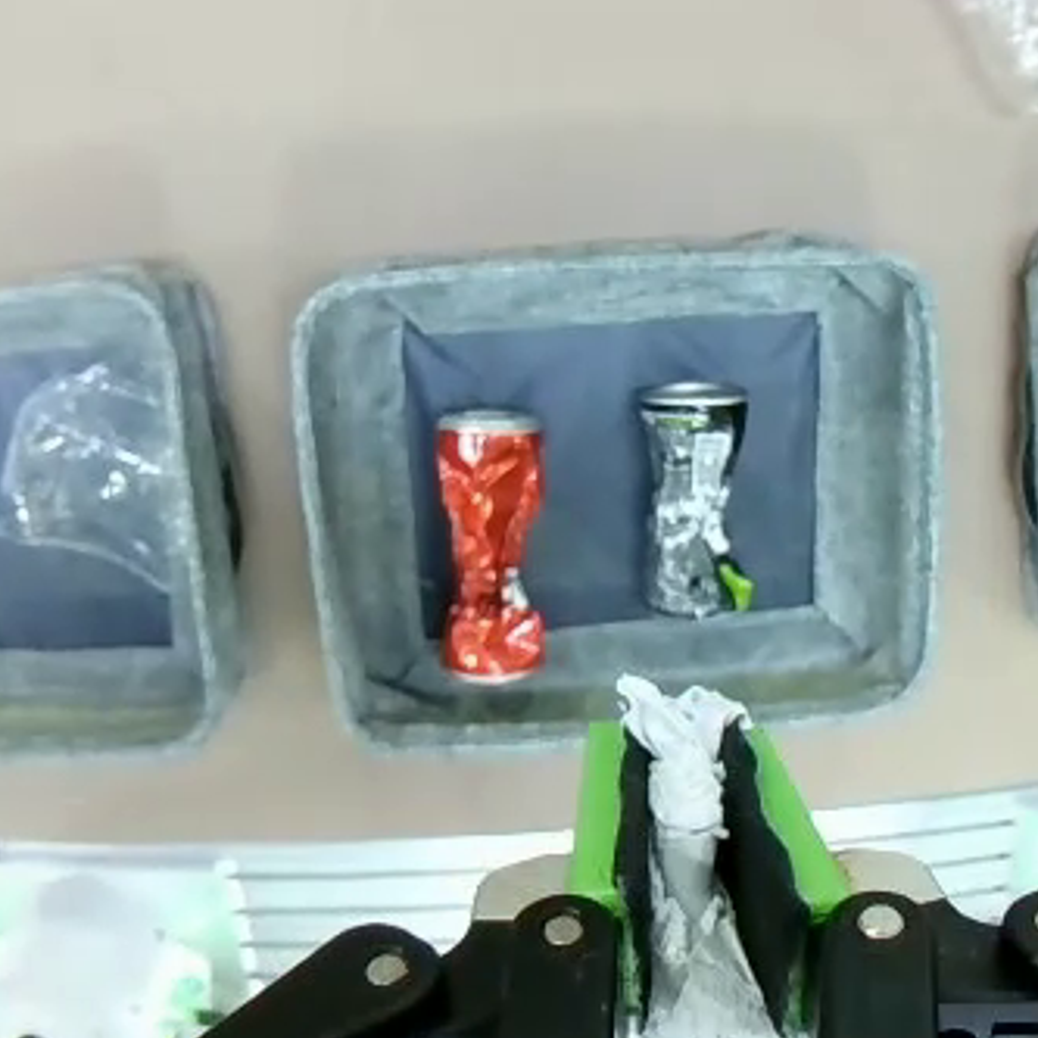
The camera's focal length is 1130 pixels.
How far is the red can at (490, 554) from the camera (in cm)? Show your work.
Actual size ~ 12.7 cm
Edge pixels: (490, 413), (490, 681)
Apparent size = 681 - 413 = 268 px
Depth = focal length * actual size / apparent size = 1130 * 12.7 / 268 = 53.5 cm
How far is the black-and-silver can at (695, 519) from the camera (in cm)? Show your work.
Actual size ~ 11.3 cm
Edge pixels: (693, 381), (697, 615)
Apparent size = sqrt((697 - 693)**2 + (615 - 381)**2) = 234 px
Depth = focal length * actual size / apparent size = 1130 * 11.3 / 234 = 54.6 cm
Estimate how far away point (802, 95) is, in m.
0.538
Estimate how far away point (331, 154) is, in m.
0.525
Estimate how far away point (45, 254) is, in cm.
52.0
